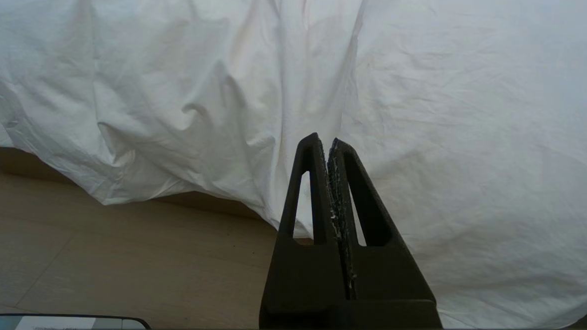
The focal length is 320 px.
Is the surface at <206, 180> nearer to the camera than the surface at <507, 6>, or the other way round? The surface at <507, 6>
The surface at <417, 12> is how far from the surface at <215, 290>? 27.1 inches
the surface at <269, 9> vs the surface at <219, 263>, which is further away The surface at <219, 263>
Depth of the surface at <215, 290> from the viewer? 29.6 inches
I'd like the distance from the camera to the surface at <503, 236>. 13.6 inches
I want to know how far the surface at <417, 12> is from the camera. 13.5 inches
